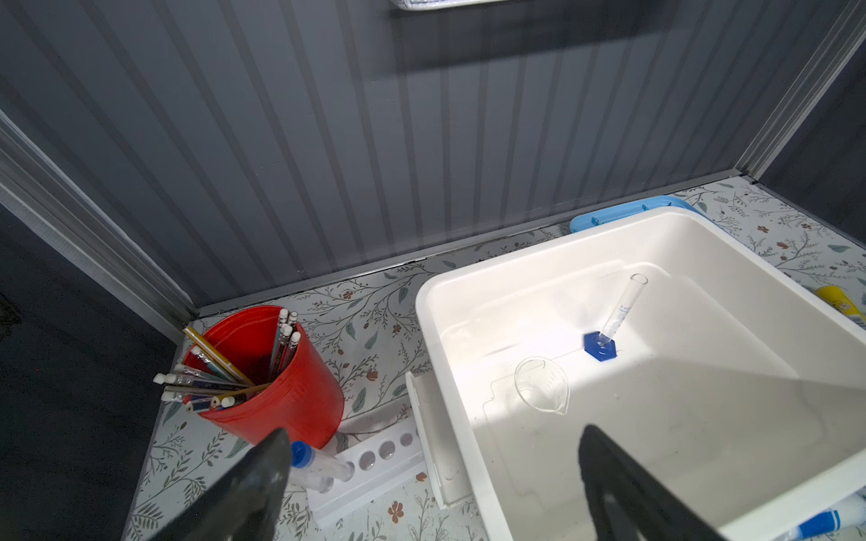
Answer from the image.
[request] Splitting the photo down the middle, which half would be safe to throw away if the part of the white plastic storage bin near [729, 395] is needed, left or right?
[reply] left
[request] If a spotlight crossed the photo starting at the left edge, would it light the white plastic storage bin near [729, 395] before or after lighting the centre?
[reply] after
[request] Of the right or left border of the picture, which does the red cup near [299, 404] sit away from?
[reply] right
